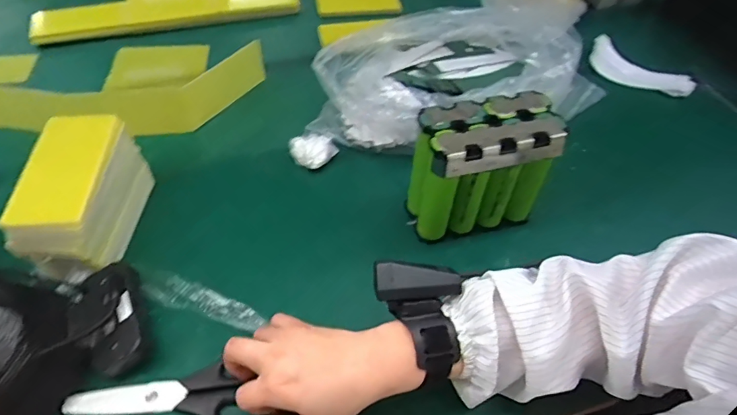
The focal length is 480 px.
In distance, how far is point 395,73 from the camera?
2.208 ft

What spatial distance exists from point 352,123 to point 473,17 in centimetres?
26.1

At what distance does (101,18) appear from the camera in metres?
0.77

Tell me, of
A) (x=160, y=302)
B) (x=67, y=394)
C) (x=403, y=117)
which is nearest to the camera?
(x=67, y=394)

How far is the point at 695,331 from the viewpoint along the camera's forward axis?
1.050 ft

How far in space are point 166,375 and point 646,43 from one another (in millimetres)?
1075

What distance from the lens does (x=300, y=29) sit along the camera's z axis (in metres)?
0.78

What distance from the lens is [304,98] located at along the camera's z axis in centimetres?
73.1

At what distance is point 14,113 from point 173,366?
41.5cm

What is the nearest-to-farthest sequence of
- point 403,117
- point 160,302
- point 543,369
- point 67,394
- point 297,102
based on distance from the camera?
point 543,369
point 67,394
point 160,302
point 403,117
point 297,102

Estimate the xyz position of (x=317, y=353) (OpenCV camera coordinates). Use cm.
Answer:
(-4.0, 11.4, 37.4)

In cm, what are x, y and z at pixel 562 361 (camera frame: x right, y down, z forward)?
(14.8, 11.8, 36.5)

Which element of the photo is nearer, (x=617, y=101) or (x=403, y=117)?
(x=403, y=117)

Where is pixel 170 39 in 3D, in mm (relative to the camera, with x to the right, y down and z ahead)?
(-317, -268, 766)

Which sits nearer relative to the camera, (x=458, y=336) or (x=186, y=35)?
(x=458, y=336)

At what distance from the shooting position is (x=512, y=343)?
0.37 meters

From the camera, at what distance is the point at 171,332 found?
1.499ft

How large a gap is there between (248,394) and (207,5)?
26.09 inches

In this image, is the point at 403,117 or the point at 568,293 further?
the point at 403,117

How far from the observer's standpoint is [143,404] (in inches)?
16.34

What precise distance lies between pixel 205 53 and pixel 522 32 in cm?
48.4

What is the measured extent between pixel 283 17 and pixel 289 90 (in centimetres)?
15.5

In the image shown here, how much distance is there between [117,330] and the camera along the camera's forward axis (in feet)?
1.40
